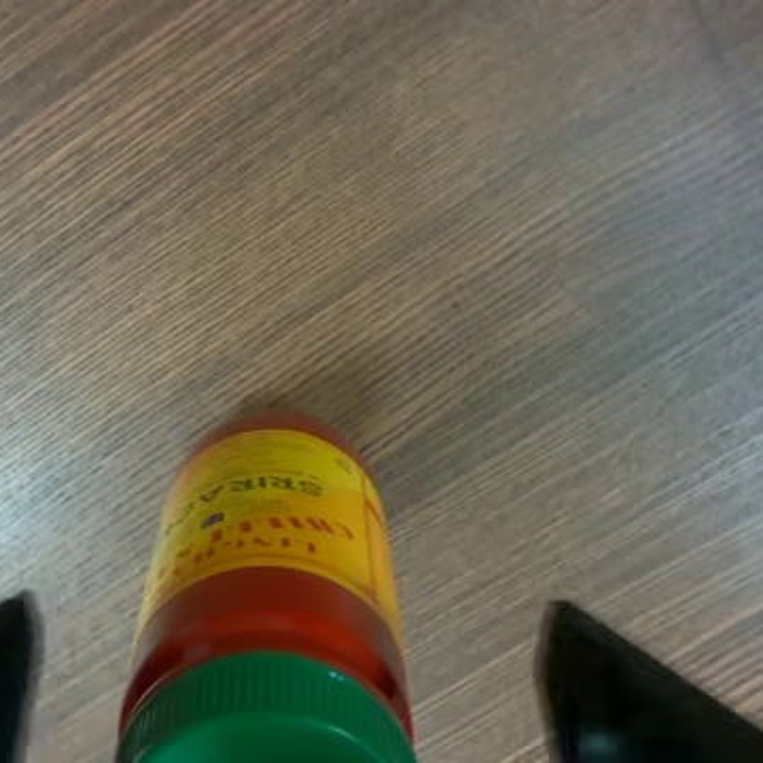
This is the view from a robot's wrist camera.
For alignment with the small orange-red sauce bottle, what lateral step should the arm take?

left: 0.003 meters

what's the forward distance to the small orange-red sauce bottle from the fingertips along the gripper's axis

0.006 meters

